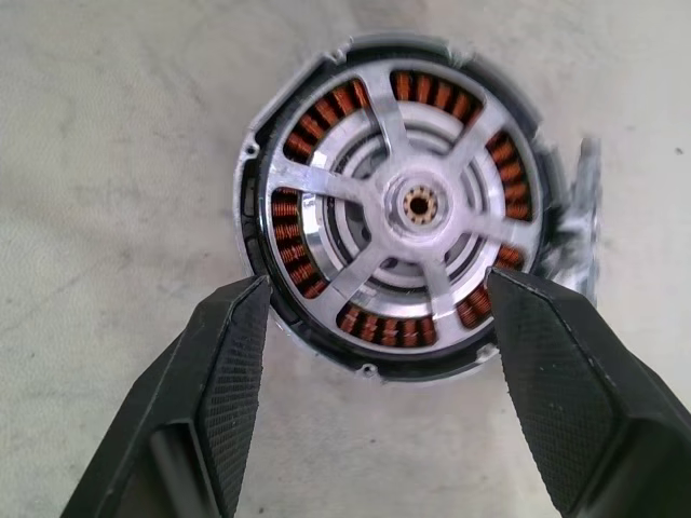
Question: Between the spot at pixel (58, 196) and the spot at pixel (353, 22), which is at greater depth?
Options: the spot at pixel (353, 22) | the spot at pixel (58, 196)
Answer: the spot at pixel (353, 22)

Question: Need depth of the spot at pixel (134, 304) from the camera.
Options: 2.9 inches | 4.3 inches
Answer: 4.3 inches

Question: What's the distance from my viewpoint to the spot at pixel (188, 35)?
Options: 5.0 inches | 2.3 inches
Answer: 5.0 inches

Question: Is the separation between the spot at pixel (514, 237) and the camera under 2 inches?
Options: No | Yes
Answer: No

Question: In this image, is the spot at pixel (185, 94) over 4 inches away from the camera?
Options: No | Yes
Answer: Yes

